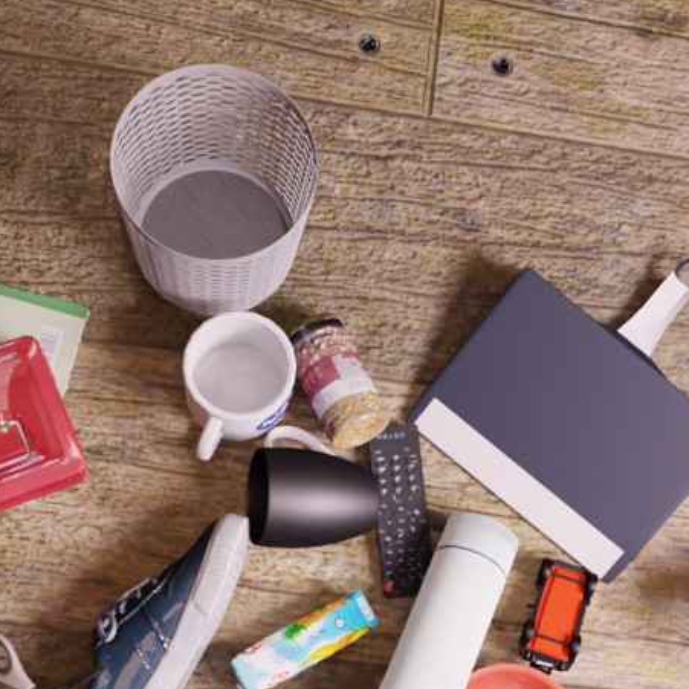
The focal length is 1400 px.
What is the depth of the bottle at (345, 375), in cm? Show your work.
Opposite edges: (304, 324), (368, 442)
Real size across the view ≈ 11.5 cm
Apparent size = √((368 - 304)² + (442 - 324)²) = 134 px
Depth = focal length × real size / apparent size = 1400 × 11.5 / 134 = 120.1 cm
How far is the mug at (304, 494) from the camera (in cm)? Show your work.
Opposite edges: (245, 489), (378, 489)
Real size across the view ≈ 11.3 cm
Apparent size = 378 - 245 = 133 px
Depth = focal length × real size / apparent size = 1400 × 11.3 / 133 = 118.9 cm
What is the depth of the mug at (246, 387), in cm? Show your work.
Opposite edges: (210, 318), (209, 459)
Real size across the view ≈ 11.9 cm
Apparent size = √((210 - 209)² + (459 - 318)²) = 141 px
Depth = focal length × real size / apparent size = 1400 × 11.9 / 141 = 118.2 cm
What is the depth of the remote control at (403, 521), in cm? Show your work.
Opposite edges: (390, 424), (410, 597)
Real size across the view ≈ 15.2 cm
Apparent size = √((410 - 390)² + (597 - 424)²) = 174 px
Depth = focal length × real size / apparent size = 1400 × 15.2 / 174 = 122.3 cm
